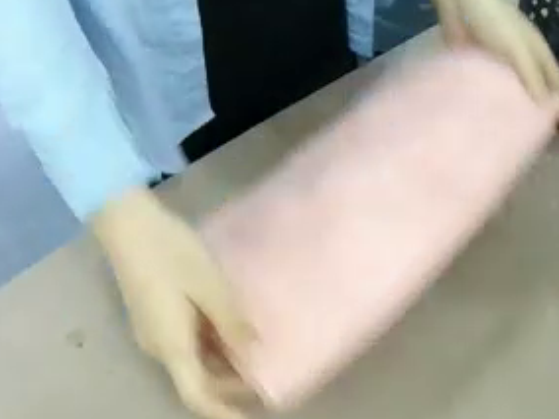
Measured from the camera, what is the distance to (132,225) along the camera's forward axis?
1.588ft

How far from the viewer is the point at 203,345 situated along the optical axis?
0.512 m

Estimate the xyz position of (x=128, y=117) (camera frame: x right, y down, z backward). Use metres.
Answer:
(-0.154, -0.095, -0.715)

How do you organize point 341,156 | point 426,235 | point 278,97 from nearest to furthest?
point 426,235 → point 341,156 → point 278,97

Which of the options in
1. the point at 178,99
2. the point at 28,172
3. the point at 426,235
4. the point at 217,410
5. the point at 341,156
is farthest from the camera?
the point at 28,172

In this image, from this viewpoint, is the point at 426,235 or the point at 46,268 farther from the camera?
the point at 46,268

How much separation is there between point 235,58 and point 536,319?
1.346 feet

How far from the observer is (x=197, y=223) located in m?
0.723

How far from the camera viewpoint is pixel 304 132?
79.9cm

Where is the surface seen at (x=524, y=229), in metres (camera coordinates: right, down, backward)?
(0.256, 0.018, -0.719)

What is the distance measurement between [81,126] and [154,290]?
5.15 inches

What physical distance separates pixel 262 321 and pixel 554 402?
29.2 centimetres

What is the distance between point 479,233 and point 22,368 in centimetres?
47.0

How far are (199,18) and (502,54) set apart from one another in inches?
11.67

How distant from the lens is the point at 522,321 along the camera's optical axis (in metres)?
0.652

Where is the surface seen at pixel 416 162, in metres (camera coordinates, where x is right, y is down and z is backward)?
(0.120, -0.043, -0.622)

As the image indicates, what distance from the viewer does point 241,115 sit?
81.2 centimetres

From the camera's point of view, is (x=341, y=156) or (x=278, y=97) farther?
(x=278, y=97)

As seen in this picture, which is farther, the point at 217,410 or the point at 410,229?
the point at 410,229

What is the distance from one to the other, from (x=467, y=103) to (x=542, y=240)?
0.574ft

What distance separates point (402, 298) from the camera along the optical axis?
0.541 m

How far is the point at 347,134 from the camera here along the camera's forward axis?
2.194 ft

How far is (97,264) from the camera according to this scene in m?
0.691
